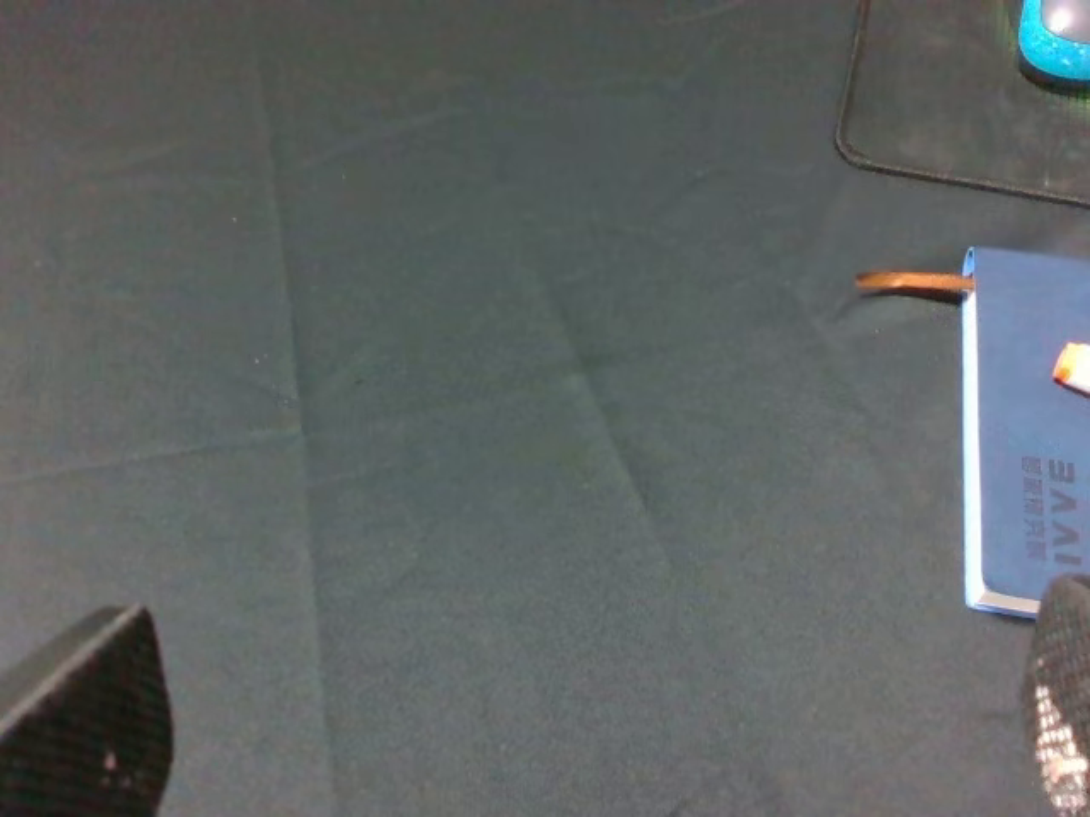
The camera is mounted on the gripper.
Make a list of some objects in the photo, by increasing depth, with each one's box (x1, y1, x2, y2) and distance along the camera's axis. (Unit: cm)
blue notebook: [962, 247, 1090, 618]; 38.3 cm
black mouse pad: [836, 0, 1090, 206]; 50.1 cm

